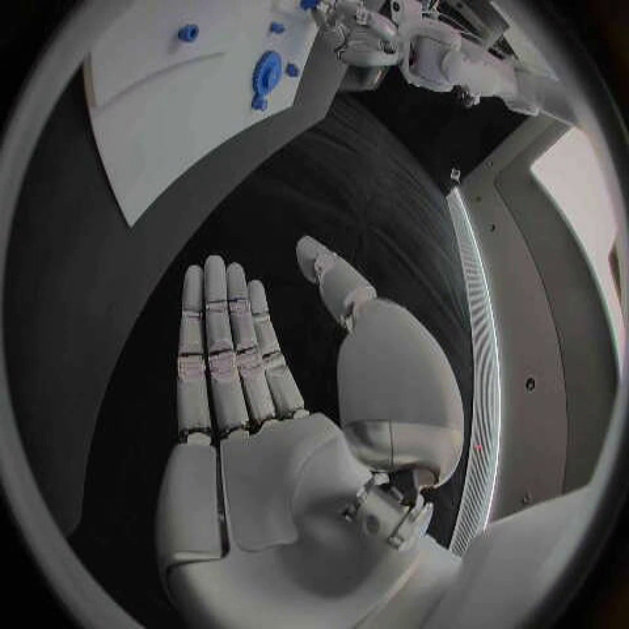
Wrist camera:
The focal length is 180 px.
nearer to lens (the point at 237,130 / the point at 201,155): the point at 201,155
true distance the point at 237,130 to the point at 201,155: 8.0 cm
